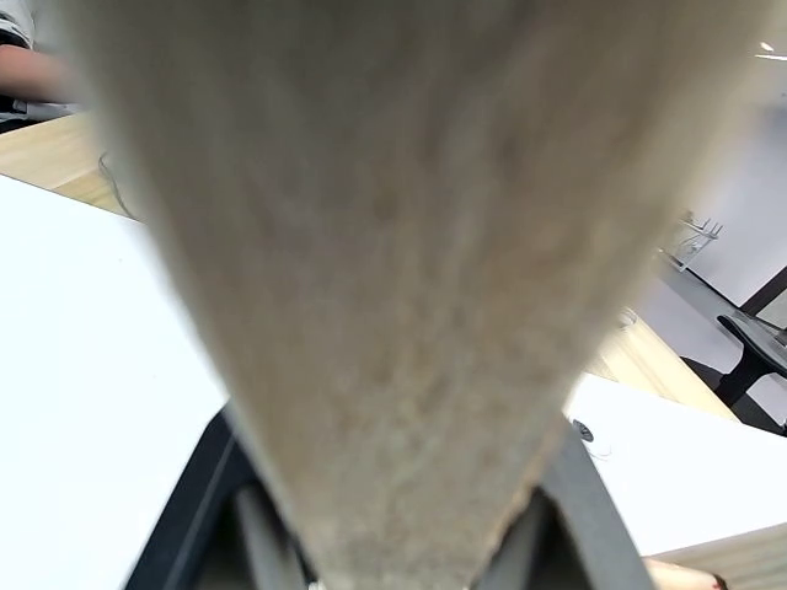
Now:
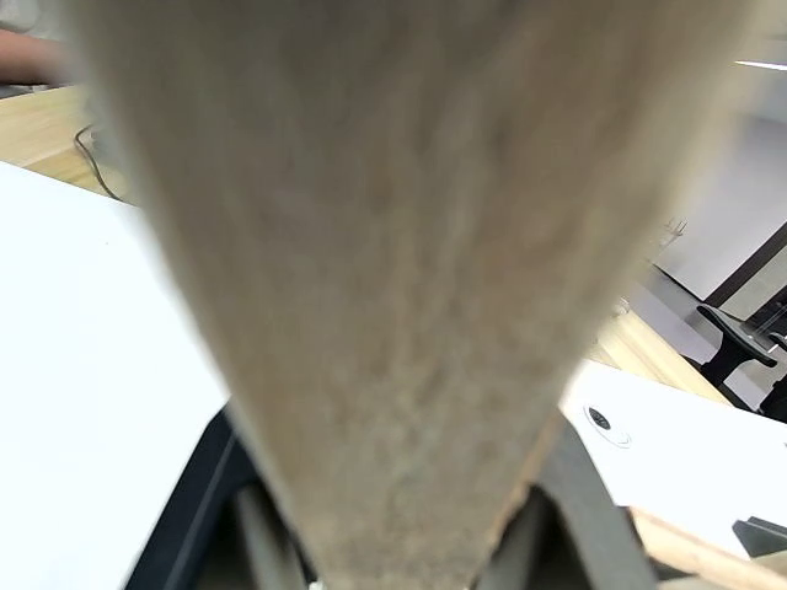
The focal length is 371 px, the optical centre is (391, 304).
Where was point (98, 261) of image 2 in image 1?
[112, 278]
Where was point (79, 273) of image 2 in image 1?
[94, 289]
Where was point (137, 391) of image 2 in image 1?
[136, 396]
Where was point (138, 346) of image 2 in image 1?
[140, 355]
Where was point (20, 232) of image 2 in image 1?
[44, 253]
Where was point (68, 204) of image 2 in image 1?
[88, 225]
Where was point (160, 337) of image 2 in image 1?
[160, 348]
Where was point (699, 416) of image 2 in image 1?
[697, 431]
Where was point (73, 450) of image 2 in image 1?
[78, 447]
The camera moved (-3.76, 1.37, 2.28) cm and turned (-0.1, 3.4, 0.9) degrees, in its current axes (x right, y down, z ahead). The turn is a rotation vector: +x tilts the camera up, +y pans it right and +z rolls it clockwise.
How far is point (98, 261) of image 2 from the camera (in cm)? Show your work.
Same point in image 1: (112, 278)
Lens distortion: small
Corrected for the turn = (112, 278) rotated by (0.1, -3.4, -0.9) degrees = (75, 281)
Shift in x = 75 − 98 = -23 px
Pixels from centre = 75 − 391 = -316 px
Depth = (focal length × move right − pixels from centre × move ahead) / shift = (371 × (-3.76) − (-316) × 2.28) / (-23) = (-1394.96 − (-720.48)) / (-23) = -674.48 / (-23) = 29.3 cm
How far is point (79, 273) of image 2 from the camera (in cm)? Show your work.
Same point in image 1: (94, 289)
Lens distortion: small
Corrected for the turn = (94, 289) rotated by (0.1, -3.4, -0.9) degrees = (56, 293)
Shift in x = 56 − 79 = -23 px
Pixels from centre = 56 − 391 = -335 px
Depth = (focal length × move right − pixels from centre × move ahead) / shift = (371 × (-3.76) − (-335) × 2.28) / (-23) = (-1394.96 − (-763.8)) / (-23) = -631.16 / (-23) = 27.4 cm
